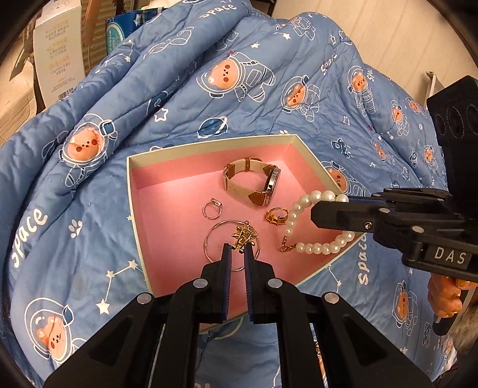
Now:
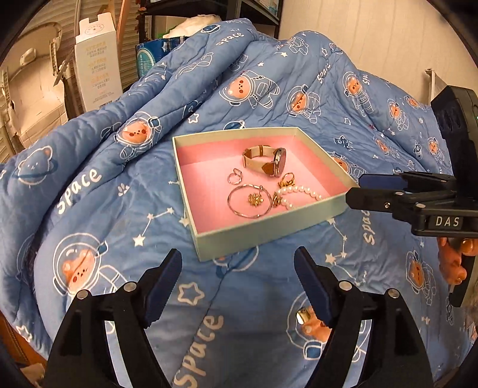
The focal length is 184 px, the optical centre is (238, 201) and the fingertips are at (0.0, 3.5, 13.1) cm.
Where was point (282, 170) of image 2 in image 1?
[273, 196]
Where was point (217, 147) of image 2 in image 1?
[189, 163]
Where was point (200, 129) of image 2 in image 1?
[169, 129]
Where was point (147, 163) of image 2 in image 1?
[101, 185]
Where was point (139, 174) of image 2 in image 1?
[91, 204]
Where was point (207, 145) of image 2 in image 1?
[175, 161]
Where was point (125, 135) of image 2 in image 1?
[71, 150]
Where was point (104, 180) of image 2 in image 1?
[52, 220]
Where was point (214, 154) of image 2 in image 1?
[185, 172]
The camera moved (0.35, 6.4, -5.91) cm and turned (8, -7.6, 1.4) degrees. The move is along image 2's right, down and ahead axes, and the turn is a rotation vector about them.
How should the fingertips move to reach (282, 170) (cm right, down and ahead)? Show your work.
Match in image 1: (273, 196)
Lens distortion: small
Without the rotation = (273, 196) rotated by (-8, 7.6, -1.4) degrees = (300, 221)
Disparity in y = 221 - 170 = 51 px
Pixels from centre = 221 - 201 = 20 px
Depth = (focal length * move down - pixels from centre * move ahead) / disparity = (184 * 6.4 - 20 * (-5.91)) / 51 = (1177.6 - (-118.2)) / 51 = 1295.8 / 51 = 25.4 cm
Right of the camera = (x - centre x) * depth / focal length = (282 - 238) * 25.4 / 184 = 6.1 cm
Down from the camera = (y - centre y) * depth / focal length = (170 - 201) * 25.4 / 184 = -4.3 cm
Offset = (right, down, depth) - fingertips = (6.1, -4.3, 25.4) - (0.0, 3.5, 13.1) = (6.1, -7.8, 12.3) cm
Between the fingers? no
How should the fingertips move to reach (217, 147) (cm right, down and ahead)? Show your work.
Match in image 1: (189, 163)
Lens distortion: small
Without the rotation = (189, 163) rotated by (-8, 7.6, -1.4) degrees = (215, 191)
Disparity in y = 191 - 147 = 44 px
Pixels from centre = 191 - 201 = -10 px
Depth = (focal length * move down - pixels from centre * move ahead) / disparity = (184 * 6.4 - (-10) * (-5.91)) / 44 = (1177.6 - 59.1) / 44 = 1118.5 / 44 = 25.4 cm
Right of the camera ~ -3.1 cm
Down from the camera ~ -7.7 cm
Offset = (right, down, depth) - fingertips = (-3.1, -7.7, 25.4) - (0.0, 3.5, 13.1) = (-3.1, -11.2, 12.3) cm
Between the fingers? no
